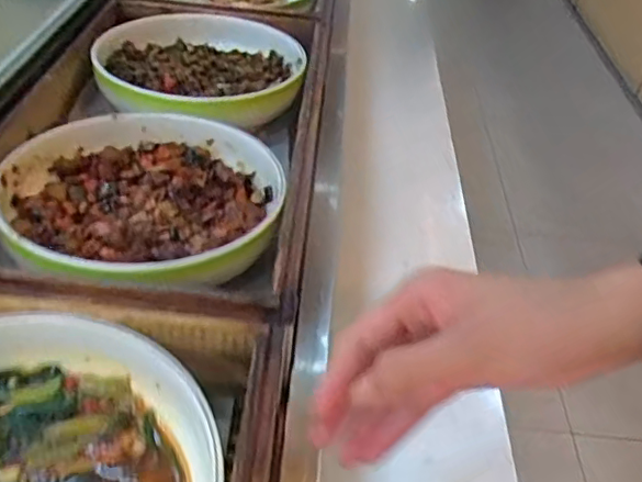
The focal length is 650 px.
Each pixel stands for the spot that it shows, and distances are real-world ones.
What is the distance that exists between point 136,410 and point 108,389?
0.99 inches

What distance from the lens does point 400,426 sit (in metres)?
0.363

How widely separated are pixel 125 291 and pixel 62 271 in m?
0.053

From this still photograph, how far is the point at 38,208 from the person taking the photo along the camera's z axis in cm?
57.6

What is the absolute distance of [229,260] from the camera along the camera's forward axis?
19.98 inches

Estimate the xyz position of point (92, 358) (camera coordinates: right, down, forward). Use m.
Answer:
(-0.153, 0.079, 0.435)

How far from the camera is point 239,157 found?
659 millimetres

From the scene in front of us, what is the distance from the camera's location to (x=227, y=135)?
66.2cm

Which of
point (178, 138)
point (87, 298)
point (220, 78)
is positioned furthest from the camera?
point (220, 78)

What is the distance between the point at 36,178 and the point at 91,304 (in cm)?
23.8

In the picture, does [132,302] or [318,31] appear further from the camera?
[318,31]

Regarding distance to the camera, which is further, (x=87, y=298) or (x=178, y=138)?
(x=178, y=138)

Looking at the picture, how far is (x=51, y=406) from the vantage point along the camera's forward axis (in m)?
0.425

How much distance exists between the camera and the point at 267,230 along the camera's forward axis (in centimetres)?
53.7

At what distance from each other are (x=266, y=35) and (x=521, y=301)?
0.639 m

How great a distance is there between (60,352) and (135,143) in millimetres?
293

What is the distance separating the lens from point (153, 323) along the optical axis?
437mm

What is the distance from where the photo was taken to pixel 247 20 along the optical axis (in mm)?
872

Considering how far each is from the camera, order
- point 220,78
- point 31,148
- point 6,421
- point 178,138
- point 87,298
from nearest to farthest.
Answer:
point 6,421 → point 87,298 → point 31,148 → point 178,138 → point 220,78

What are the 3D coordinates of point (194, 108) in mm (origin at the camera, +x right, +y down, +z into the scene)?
(-132, -139, 682)

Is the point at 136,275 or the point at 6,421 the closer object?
the point at 6,421

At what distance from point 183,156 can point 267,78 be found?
219 mm

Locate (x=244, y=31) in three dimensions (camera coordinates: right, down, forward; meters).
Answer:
(-0.102, -0.279, 0.872)
